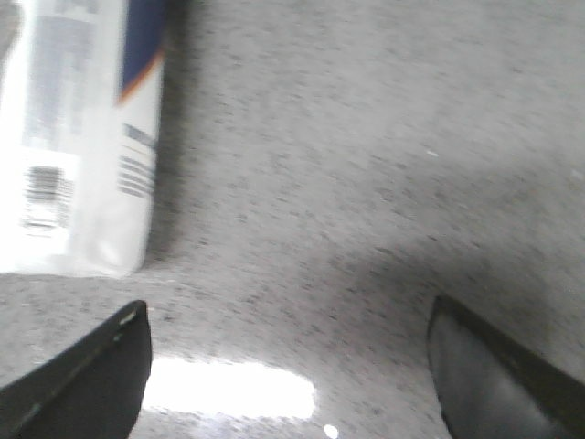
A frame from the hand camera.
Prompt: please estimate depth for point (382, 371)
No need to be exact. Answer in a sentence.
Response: Point (382, 371) has a depth from the camera of 24 cm.

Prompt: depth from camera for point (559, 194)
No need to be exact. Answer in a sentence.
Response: Point (559, 194) has a depth from the camera of 25 cm.

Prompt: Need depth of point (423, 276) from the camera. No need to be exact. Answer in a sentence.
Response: The depth at point (423, 276) is 25 cm.

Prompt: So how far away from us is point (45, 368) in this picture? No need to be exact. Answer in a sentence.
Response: Point (45, 368) lies at roughly 8 cm from the camera.

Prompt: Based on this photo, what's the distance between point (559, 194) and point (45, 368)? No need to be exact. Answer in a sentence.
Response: The direct distance between point (559, 194) and point (45, 368) works out to 26 cm.

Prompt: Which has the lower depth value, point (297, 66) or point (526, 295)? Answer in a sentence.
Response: Comparing point (297, 66) with point (526, 295), the nearer to the camera is point (526, 295).

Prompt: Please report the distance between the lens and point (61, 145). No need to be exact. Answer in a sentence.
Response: The camera's distance to point (61, 145) comes out to 21 cm.

